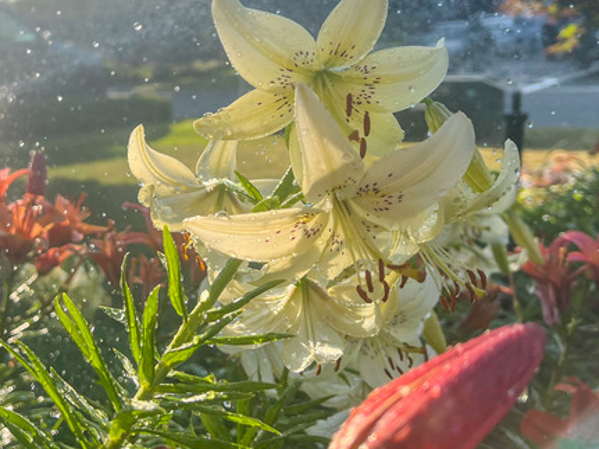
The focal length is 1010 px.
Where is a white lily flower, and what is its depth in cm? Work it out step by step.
Position in the image: (341, 202)
Edges: (210, 249), (471, 146)
Size in pixels = √((471 - 210)² + (249 - 146)²) = 281 px
Real size ≈ 12.5 cm
Distance from the camera = focal length · real size / size in pixels = 1010 · 12.5 / 281 = 44.9 cm
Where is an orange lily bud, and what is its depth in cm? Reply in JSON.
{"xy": [425, 421], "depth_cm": 33.7}
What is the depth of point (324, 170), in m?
0.419
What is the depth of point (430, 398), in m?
0.339
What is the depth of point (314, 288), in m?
0.525
